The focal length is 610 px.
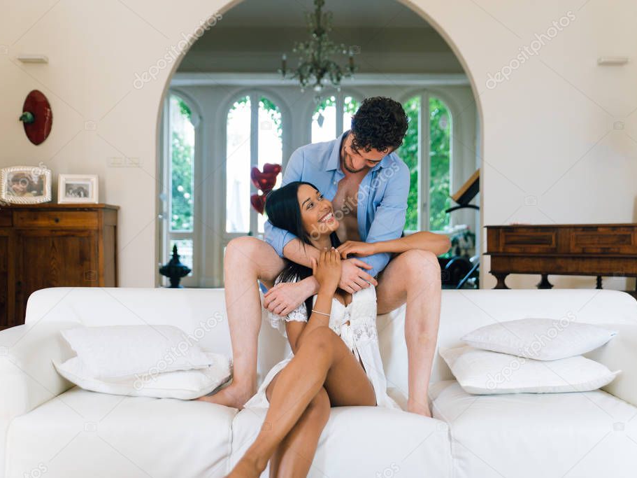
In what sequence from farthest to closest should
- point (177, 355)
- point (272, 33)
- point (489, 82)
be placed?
1. point (272, 33)
2. point (489, 82)
3. point (177, 355)

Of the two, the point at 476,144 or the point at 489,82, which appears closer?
the point at 489,82

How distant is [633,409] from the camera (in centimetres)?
162

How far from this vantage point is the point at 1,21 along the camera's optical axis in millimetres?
4471

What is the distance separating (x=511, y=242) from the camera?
376 cm

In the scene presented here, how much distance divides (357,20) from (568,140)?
4127mm

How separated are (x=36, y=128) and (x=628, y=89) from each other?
431 centimetres

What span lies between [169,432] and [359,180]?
1082 mm

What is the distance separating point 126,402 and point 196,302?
47 cm

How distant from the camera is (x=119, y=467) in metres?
1.50

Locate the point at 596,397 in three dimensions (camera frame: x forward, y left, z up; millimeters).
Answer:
(1725, -783, -447)

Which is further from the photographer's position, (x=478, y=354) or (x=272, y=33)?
(x=272, y=33)

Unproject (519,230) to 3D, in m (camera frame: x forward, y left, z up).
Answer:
(3.73, -1.22, 0.05)

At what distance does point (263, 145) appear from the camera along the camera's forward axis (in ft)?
29.3

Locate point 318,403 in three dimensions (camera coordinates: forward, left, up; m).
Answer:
(1.51, 0.00, -0.41)

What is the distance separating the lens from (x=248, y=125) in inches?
352

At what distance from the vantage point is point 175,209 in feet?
29.3

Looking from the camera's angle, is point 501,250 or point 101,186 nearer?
point 501,250

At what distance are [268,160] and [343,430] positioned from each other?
767 centimetres

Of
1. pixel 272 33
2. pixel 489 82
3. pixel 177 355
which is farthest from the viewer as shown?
pixel 272 33

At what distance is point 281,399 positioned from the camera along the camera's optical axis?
4.65ft

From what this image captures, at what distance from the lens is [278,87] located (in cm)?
892

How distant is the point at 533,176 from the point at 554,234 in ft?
3.14
